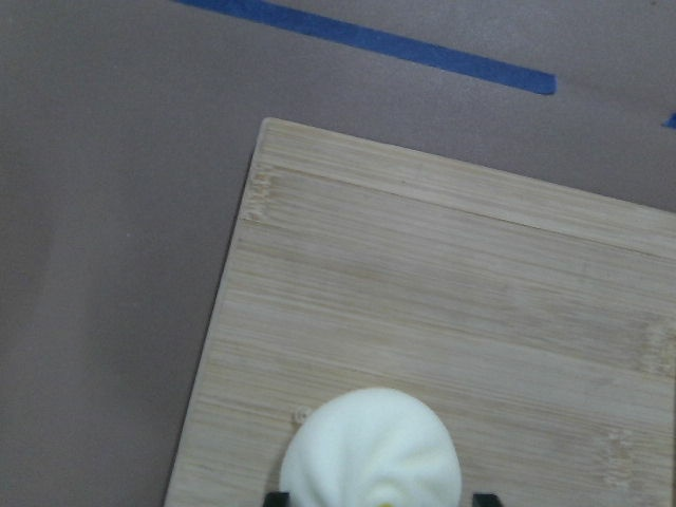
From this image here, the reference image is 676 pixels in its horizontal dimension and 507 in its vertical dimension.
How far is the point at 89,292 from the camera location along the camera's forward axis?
19.0 cm

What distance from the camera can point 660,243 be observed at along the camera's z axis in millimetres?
196

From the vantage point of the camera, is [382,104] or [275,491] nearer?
[275,491]

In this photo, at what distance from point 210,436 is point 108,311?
0.063 m

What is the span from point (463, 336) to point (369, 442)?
0.056 meters

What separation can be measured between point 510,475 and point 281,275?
0.375 feet

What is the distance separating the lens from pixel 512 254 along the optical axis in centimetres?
19.2

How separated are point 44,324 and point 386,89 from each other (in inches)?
6.51

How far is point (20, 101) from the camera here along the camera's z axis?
0.195m

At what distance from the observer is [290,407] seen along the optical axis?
18.0cm

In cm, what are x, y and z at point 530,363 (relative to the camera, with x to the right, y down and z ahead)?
(7.4, 4.3, 18.8)

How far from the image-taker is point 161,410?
186 mm

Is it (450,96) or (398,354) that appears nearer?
(398,354)

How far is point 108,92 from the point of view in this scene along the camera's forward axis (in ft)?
0.649

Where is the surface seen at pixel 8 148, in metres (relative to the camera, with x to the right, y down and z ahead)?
(-0.131, -0.041, 0.193)

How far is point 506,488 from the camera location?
18.2 cm

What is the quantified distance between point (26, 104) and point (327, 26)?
12.6cm

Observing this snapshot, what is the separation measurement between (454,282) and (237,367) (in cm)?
8.8

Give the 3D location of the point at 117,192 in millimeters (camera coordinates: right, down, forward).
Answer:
(-88, -24, 194)

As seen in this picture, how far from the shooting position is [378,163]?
0.192m
